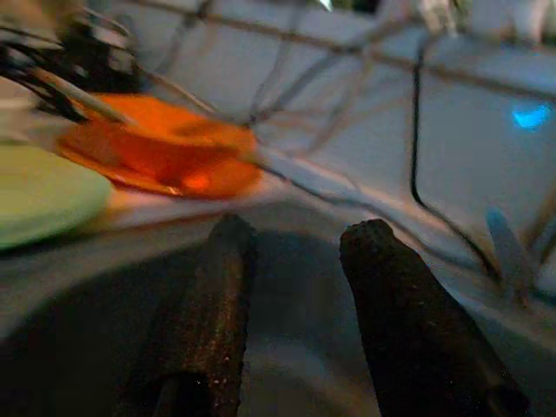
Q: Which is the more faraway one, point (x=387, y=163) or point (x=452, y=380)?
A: Point (x=387, y=163) sits farther back.
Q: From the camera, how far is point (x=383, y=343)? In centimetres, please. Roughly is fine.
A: Point (x=383, y=343) sits about 7 cm away.
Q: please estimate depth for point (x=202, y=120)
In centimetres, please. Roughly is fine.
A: About 46 cm from the camera.
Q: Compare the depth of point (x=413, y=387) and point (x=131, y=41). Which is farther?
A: Point (x=131, y=41) is farther.
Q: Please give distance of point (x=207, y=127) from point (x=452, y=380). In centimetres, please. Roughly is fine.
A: Around 44 cm, point to point.
